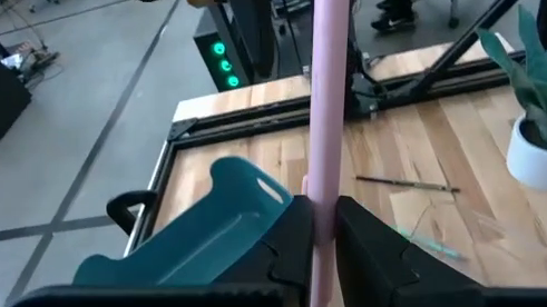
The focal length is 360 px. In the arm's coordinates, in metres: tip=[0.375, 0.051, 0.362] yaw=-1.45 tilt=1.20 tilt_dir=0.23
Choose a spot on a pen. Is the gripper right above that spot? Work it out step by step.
Pen: pixel (328, 116)
Where the gripper would land: (330, 215)
Error right in the image ≈ 0.007 m
Error up in the image ≈ 0.006 m
Image right, in the arm's axes = (cos(yaw), sin(yaw)) = (cos(-1.45), sin(-1.45)) = (0.121, -0.993)
Image up, in the arm's axes = (-sin(yaw), cos(yaw)) = (0.993, 0.121)
Move = error right × image right + error up × image up = 0.007 × (0.121, -0.993) + 0.006 × (0.993, 0.121) = (0.007, -0.006) m
Goal = tip + move = (0.375, 0.051) + (0.007, -0.006) = (0.382, 0.045) m
Length of the move = √(0.007² + (-0.006)²) = 0.009 m
Lined up (within 0.02 m)? 0.009 < 0.02, so yes
